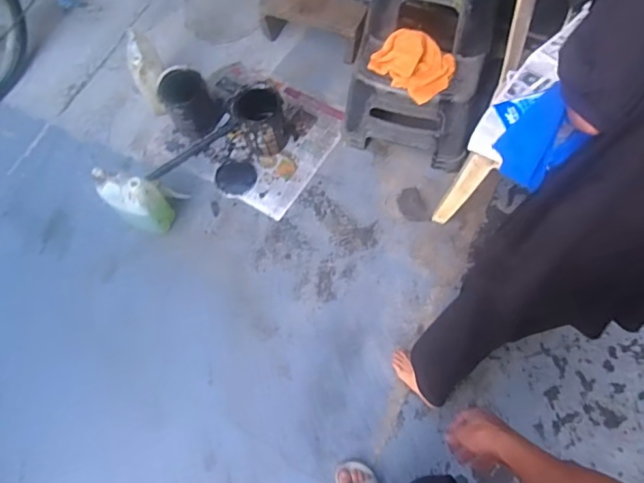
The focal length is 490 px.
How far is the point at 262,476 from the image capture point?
4.758 ft

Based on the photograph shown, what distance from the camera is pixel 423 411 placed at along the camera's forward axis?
1530mm

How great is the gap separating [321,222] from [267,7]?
925mm

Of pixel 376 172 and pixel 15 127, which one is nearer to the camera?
pixel 376 172

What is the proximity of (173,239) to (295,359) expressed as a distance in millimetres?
631

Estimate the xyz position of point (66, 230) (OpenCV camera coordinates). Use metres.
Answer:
(-0.956, -0.040, 1.806)

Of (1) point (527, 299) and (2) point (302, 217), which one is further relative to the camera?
(2) point (302, 217)

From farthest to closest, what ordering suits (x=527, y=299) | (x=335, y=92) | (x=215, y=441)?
1. (x=335, y=92)
2. (x=215, y=441)
3. (x=527, y=299)

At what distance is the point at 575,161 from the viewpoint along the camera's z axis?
72.2 cm

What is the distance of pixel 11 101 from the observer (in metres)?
2.114

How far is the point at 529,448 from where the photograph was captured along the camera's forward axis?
23.79 inches

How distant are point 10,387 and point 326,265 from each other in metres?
1.124

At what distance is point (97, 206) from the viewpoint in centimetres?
183.3

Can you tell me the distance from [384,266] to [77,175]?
1237 mm

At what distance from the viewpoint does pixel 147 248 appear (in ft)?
5.752

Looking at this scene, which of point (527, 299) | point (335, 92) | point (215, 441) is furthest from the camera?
point (335, 92)

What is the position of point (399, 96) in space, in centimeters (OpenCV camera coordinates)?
(24.4, -45.7, 156.5)

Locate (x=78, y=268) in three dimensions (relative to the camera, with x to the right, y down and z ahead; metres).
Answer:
(-0.869, 0.097, 1.727)

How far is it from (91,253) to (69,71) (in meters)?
0.955

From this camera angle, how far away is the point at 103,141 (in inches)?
78.44

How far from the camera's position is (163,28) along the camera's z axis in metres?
2.218

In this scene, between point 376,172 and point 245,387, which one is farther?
point 376,172

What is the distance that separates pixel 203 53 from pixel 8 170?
0.943 m
